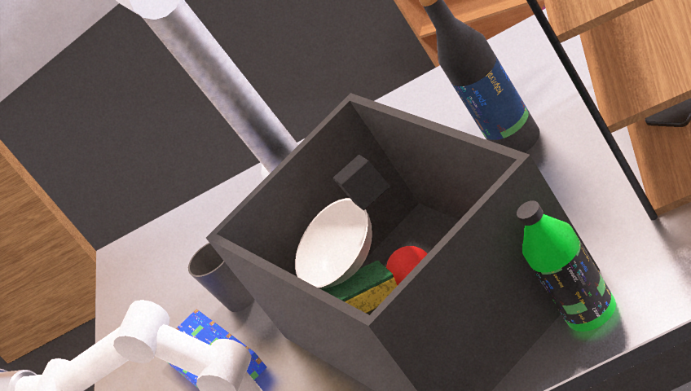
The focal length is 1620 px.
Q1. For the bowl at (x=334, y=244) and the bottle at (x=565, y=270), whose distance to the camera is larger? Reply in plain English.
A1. The bowl is further away.

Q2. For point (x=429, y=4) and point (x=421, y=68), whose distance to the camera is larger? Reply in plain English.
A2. Point (x=421, y=68) is further away.

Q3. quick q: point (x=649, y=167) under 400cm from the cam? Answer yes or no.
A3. Yes.

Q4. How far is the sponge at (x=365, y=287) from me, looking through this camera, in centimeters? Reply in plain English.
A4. The depth is 221cm.

